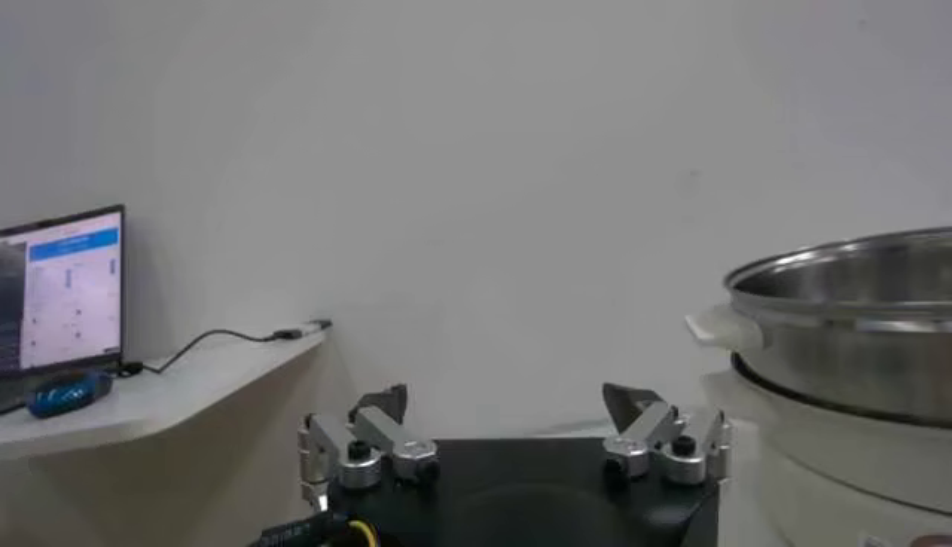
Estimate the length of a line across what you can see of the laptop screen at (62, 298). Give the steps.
Real size ~ 23.1 cm
Edges: (62, 217), (62, 364)
Apparent size = 364 - 217 = 147 px
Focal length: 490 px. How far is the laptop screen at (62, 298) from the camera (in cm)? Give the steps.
Distance from the camera = focal length * real size / apparent size = 490 * 23.1 / 147 = 77.0 cm
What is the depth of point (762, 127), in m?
0.621
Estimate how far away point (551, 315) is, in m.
0.690
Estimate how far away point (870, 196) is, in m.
0.615
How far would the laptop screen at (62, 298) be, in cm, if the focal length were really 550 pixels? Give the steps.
Distance from the camera = focal length * real size / apparent size = 550 * 23.1 / 147 = 86.4 cm
